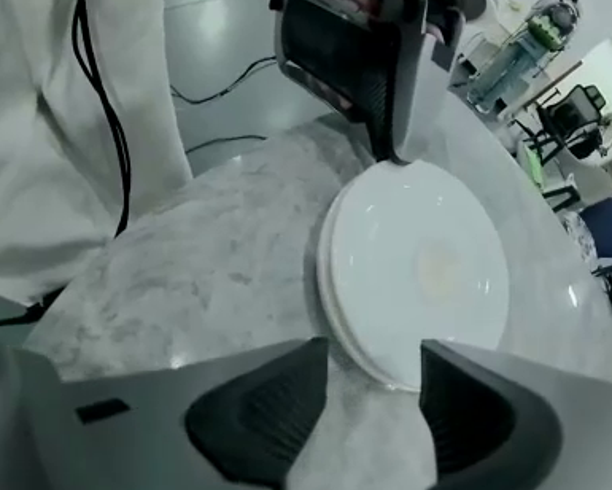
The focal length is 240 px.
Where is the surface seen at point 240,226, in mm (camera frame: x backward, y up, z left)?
(-140, 10, 37)

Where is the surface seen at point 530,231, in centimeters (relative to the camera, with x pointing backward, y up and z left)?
(-22.5, 1.3, -28.8)

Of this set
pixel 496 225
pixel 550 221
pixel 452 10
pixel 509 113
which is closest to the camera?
pixel 452 10

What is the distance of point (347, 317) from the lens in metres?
0.119

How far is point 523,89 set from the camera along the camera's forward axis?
1494 mm

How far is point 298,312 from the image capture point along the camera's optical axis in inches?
5.17

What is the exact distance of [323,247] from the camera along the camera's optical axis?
0.134m

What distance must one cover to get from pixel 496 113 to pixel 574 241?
205.5cm

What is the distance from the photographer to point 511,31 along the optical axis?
1.333 meters

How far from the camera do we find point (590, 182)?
69.6cm

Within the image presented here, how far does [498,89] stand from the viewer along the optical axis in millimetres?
1616

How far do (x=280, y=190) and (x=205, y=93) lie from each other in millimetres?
1469

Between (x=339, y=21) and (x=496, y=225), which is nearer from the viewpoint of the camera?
(x=339, y=21)

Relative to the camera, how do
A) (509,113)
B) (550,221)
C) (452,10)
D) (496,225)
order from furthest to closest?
(509,113), (550,221), (496,225), (452,10)

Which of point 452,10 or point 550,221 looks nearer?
point 452,10

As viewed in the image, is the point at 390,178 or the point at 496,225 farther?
the point at 496,225

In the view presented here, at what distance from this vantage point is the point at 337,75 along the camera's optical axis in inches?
5.26

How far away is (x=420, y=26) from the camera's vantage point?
93mm

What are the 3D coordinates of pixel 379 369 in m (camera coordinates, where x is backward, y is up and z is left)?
(-0.116, -0.067, -0.036)

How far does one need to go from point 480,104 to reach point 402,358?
2889 millimetres

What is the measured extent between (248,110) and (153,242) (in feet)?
4.546

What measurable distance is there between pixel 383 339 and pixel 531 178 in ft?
4.602
